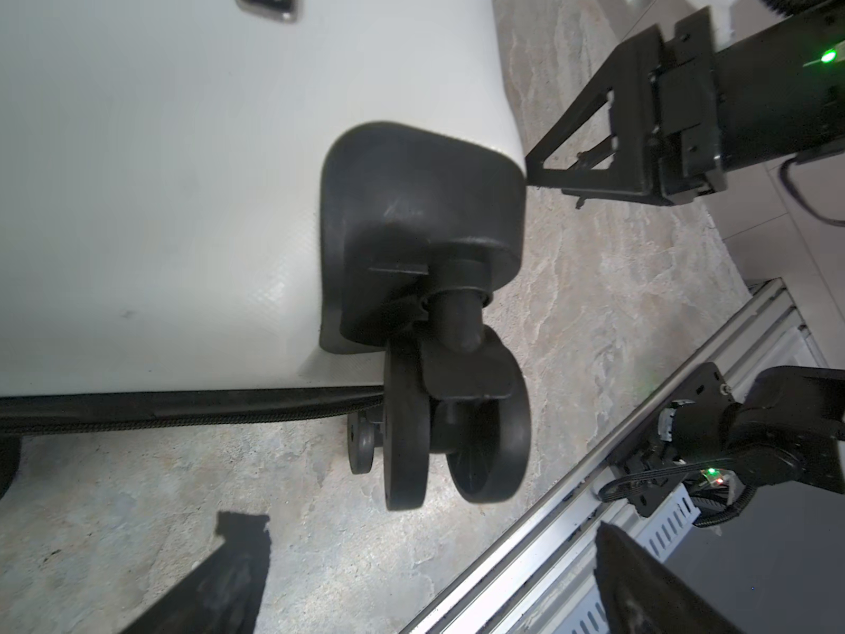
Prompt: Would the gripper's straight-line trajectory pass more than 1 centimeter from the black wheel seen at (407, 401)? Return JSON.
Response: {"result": true}

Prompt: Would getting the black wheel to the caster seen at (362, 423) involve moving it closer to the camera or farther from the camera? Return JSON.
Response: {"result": "farther"}

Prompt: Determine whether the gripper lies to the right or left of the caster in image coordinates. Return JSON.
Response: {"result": "right"}

